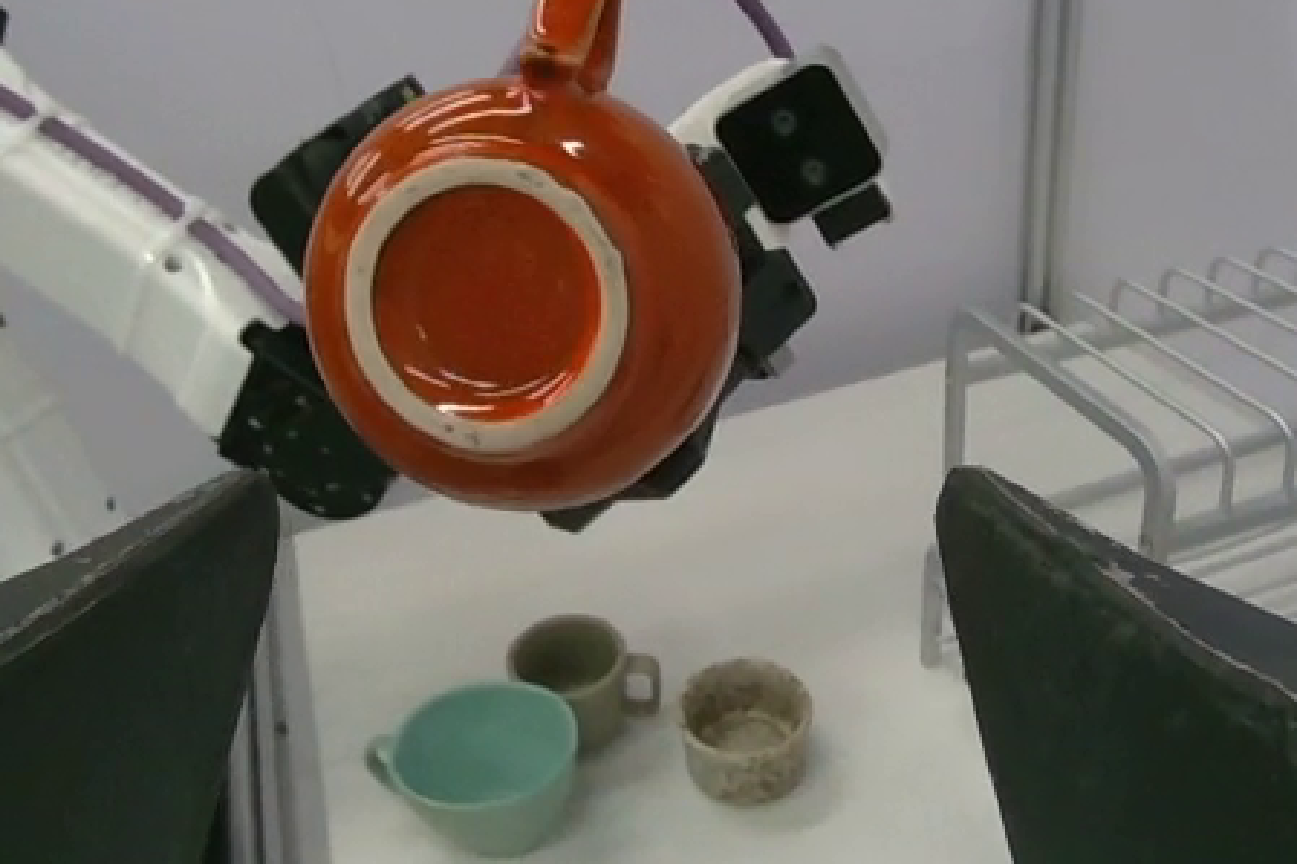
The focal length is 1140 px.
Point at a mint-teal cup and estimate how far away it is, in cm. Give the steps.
Location: (483, 758)
Edge pixels: (427, 702), (561, 821)
Size in pixels = sqrt((561 - 427)^2 + (821 - 702)^2) = 179 px
True size: about 9.3 cm
Depth = focal length * true size / size in pixels = 1140 * 9.3 / 179 = 59.2 cm
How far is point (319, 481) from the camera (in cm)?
40.5
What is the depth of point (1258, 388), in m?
0.834
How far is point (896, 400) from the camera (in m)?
0.924
